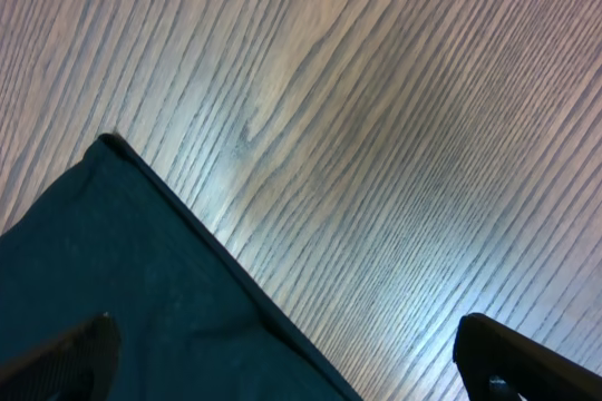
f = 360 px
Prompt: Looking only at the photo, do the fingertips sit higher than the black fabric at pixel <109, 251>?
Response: No.

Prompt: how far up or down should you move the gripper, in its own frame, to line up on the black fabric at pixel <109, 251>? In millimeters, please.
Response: Move the gripper 56 mm down.

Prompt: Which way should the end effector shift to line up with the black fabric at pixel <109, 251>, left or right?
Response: Left, I think.

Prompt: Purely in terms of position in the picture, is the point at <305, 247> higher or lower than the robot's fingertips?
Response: The point at <305, 247> is higher in the picture.

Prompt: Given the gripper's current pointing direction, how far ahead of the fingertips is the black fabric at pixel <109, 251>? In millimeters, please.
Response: 125 mm more.

